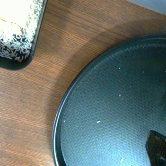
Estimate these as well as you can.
The gripper's remaining advance to be level with the round black tray at column 134, row 95 is 17.4 cm.
For the TCP to aim directly at the shallow black tray at column 23, row 58, the required in-plane correction is 7.6 cm left and 0.5 cm up.
Counting only the direction the gripper points, the shallow black tray at column 23, row 58 is ahead of the jaw tips by 15.9 cm.
